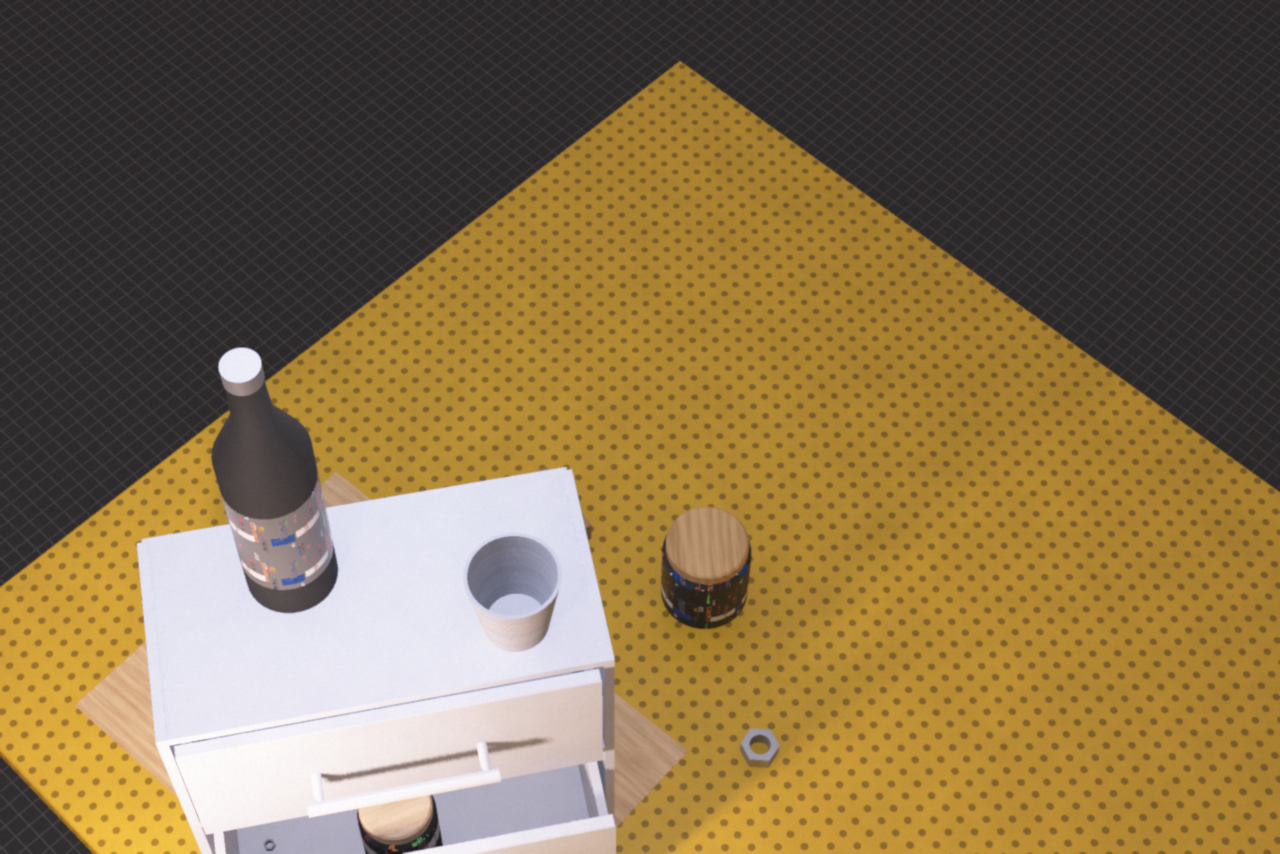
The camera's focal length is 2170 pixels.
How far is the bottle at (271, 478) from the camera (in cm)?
162.2
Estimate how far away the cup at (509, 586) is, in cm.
172.8
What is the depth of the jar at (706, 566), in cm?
220.6
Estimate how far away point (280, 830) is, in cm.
201.9
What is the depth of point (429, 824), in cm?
191.8
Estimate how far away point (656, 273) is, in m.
2.393
